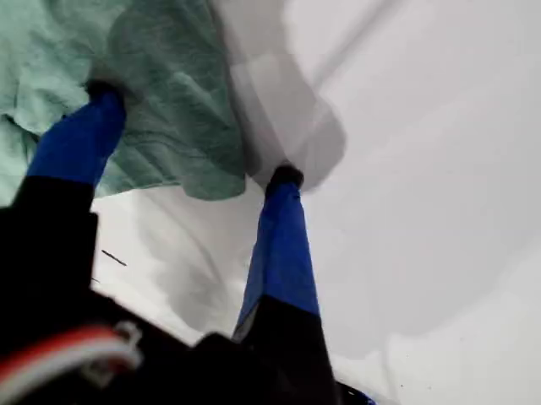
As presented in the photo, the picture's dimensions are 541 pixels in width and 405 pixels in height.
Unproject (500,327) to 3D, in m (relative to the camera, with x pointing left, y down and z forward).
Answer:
(-0.091, 0.049, 0.163)

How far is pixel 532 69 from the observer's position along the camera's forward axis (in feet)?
0.32

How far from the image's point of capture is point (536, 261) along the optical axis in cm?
13.6

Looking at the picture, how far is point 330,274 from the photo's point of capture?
0.586 feet

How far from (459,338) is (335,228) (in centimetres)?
7.5

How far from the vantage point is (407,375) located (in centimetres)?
21.2

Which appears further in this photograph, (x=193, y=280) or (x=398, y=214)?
(x=193, y=280)

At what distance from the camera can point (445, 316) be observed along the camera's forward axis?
0.17 metres

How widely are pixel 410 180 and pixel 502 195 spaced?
0.03 meters

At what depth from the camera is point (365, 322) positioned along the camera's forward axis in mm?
193

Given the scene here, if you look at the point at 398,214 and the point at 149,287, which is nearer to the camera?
the point at 398,214

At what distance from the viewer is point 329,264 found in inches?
6.88

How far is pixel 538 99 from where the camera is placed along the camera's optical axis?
0.10 m

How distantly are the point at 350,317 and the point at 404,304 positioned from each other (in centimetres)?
3.0

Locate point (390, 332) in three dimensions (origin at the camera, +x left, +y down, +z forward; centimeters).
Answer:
(-5.6, 5.9, 19.0)

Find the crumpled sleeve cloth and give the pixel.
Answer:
[161,100]

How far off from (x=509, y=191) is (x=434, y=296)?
57mm

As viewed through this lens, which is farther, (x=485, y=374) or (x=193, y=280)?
(x=193, y=280)
